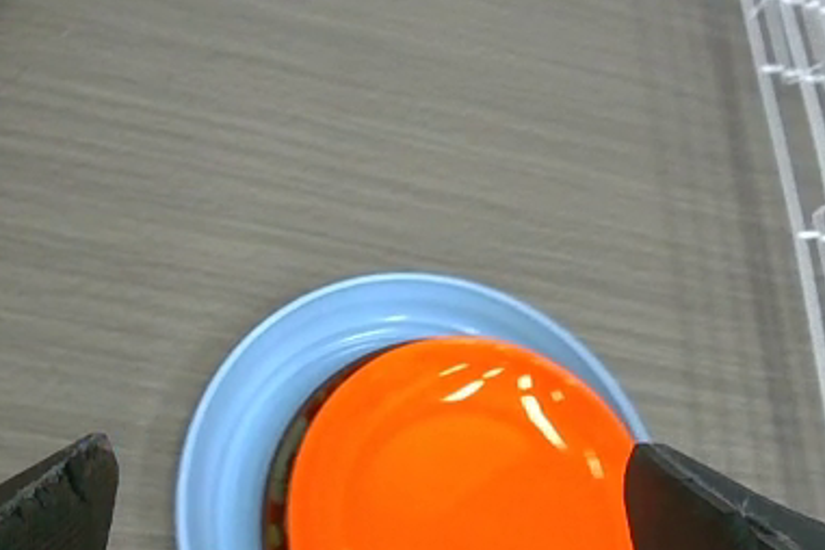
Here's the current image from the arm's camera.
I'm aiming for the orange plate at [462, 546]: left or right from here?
That's right.
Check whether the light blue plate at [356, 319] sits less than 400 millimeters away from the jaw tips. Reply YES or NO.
YES.
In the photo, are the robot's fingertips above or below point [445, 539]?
In the photo, the robot's fingertips are above point [445, 539].
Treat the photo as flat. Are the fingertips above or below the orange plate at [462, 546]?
In the photo, the fingertips are above the orange plate at [462, 546].
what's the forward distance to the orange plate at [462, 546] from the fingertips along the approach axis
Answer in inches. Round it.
Still 3 inches.
